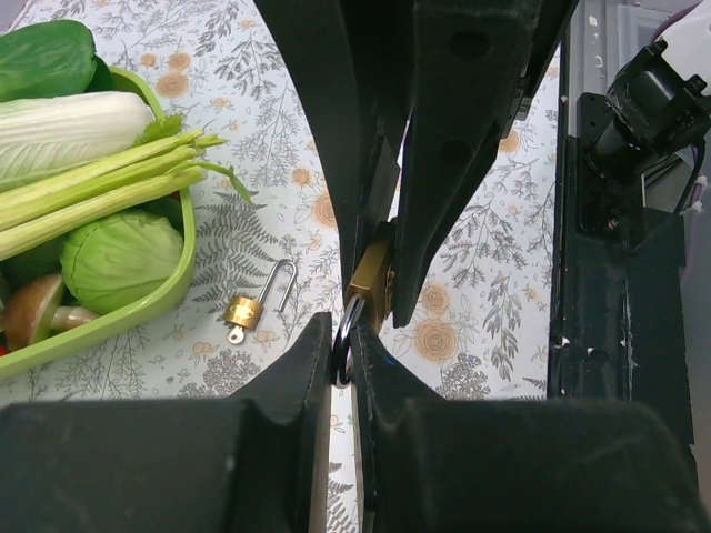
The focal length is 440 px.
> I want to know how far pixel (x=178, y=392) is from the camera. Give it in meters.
The depth is 0.390 meters.
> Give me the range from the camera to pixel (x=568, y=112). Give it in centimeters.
That's 52.9 centimeters.
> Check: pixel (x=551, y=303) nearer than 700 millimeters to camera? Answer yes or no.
yes
